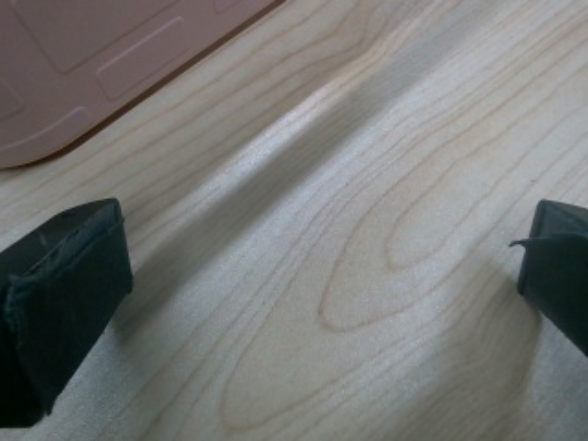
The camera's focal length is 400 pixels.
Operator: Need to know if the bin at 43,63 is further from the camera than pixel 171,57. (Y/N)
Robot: N
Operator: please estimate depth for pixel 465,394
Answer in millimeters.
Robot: It's roughly 88mm from the lens.
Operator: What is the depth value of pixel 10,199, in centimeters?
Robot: 10.5cm.
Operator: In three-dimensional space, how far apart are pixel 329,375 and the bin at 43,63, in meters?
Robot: 0.092m or so.
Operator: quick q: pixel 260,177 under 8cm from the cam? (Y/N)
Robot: N
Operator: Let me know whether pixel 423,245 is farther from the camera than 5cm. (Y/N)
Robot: Y
